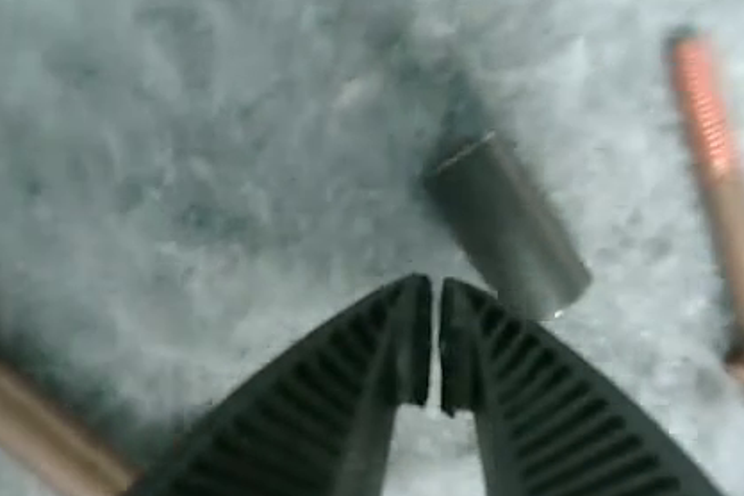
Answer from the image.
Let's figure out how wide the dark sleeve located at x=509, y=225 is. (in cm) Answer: 1.8
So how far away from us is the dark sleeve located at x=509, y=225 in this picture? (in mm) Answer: 144
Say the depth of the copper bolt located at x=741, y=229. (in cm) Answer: 16.0
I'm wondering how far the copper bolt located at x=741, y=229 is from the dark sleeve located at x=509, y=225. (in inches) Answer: 2.0
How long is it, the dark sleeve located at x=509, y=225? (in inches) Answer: 1.3
